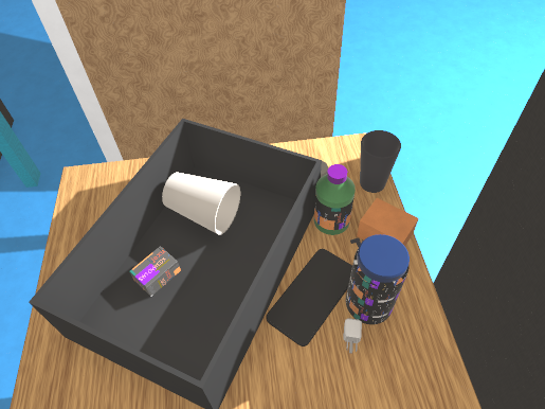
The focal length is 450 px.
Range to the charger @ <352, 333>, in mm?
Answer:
Approximately 642 millimetres.
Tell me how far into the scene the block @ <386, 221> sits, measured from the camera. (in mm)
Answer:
Approximately 732 millimetres.
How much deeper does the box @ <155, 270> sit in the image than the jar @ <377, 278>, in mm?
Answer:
Approximately 138 millimetres.
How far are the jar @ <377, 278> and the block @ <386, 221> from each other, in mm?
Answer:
Approximately 185 millimetres.
